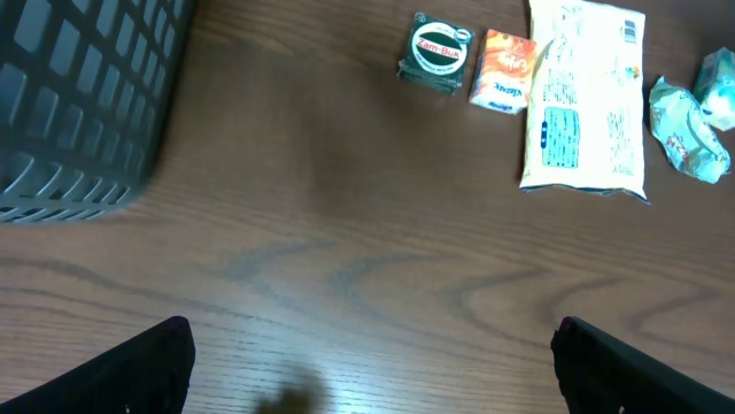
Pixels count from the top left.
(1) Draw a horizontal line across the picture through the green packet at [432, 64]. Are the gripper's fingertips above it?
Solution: No
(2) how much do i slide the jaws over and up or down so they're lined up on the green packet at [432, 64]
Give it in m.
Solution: Right by 0.060 meters / up by 0.038 meters
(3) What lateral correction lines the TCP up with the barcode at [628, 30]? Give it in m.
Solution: Right by 0.264 meters
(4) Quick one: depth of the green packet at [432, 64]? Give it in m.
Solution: About 0.360 meters
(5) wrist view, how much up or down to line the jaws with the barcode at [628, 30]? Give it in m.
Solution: Up by 0.069 meters
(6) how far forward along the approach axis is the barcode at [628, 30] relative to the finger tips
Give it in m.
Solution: About 0.348 meters
